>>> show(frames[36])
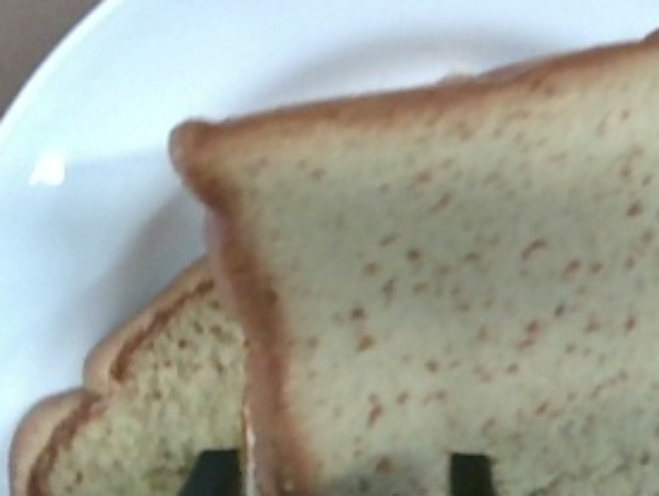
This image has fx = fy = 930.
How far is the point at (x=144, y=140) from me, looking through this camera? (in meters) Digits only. 0.201
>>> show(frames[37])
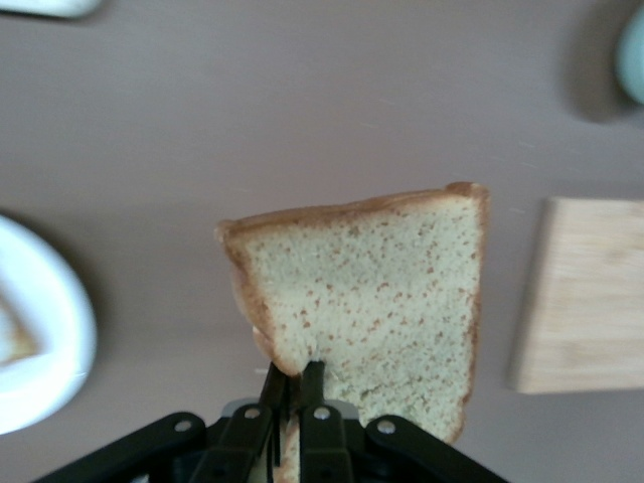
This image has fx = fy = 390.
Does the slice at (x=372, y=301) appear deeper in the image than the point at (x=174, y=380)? no
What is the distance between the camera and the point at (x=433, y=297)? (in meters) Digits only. 0.164
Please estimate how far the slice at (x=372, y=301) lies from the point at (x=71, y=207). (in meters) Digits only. 0.320
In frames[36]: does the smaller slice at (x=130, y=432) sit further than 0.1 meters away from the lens yes
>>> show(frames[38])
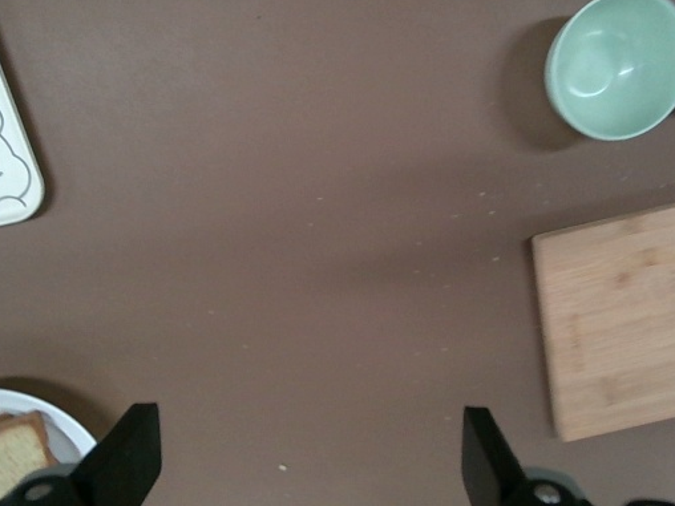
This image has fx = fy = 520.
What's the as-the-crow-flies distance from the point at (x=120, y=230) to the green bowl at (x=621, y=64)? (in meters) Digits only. 0.491
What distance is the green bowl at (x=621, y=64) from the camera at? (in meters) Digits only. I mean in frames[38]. 0.448
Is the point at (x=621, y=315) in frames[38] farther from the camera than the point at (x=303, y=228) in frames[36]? yes
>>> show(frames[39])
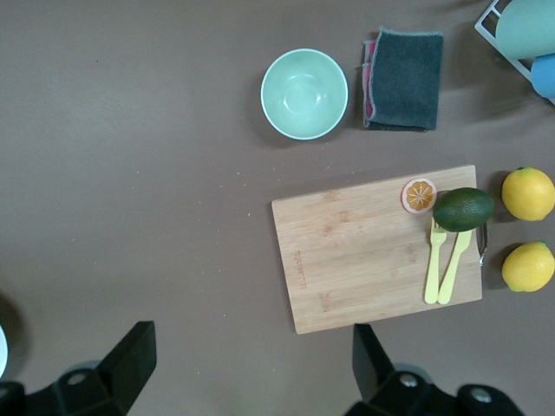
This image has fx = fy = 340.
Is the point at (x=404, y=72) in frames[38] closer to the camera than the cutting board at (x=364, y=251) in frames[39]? yes
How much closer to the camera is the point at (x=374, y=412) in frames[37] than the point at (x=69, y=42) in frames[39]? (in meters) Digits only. 0.315
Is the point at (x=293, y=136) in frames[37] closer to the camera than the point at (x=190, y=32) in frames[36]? no
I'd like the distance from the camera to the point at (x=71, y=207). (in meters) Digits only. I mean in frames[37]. 0.349
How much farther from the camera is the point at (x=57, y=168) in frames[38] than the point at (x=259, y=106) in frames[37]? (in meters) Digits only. 0.128
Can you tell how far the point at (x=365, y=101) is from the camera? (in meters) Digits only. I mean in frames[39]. 0.494
